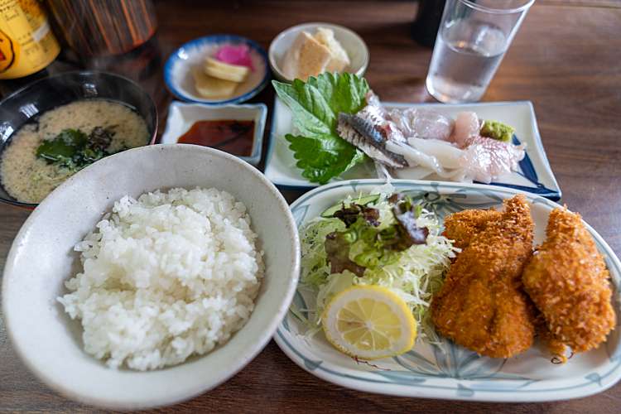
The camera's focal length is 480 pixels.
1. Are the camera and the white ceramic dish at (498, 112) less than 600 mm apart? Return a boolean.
True
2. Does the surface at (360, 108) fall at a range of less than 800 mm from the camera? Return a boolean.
True
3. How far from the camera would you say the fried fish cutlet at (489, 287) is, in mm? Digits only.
259
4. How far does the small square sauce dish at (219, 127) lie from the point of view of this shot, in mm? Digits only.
389
